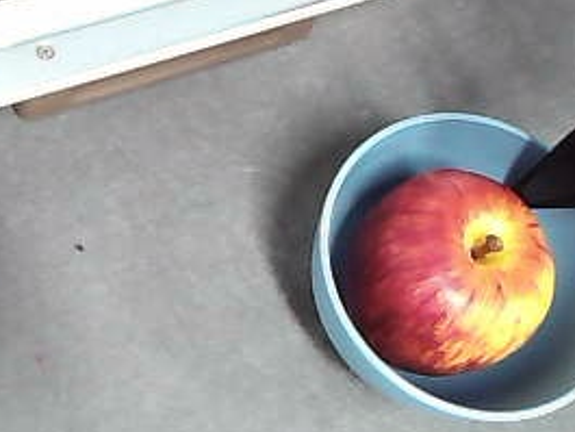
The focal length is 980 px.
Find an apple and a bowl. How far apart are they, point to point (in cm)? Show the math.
Apple: pixel (450, 281), depth ≈ 34.7 cm
Bowl: pixel (569, 350), depth ≈ 37.2 cm
Offset in the image plane ≈ 5.8 cm
Depth offset = 37.2 - 34.7 = 2.5 cm
Distance = sqrt(offset in the image plane^2 + depth offset^2) = sqrt(5.8^2 + 2.5^2) = 6.3 cm
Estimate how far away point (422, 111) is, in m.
0.45
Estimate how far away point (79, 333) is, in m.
0.38
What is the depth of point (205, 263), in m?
0.40
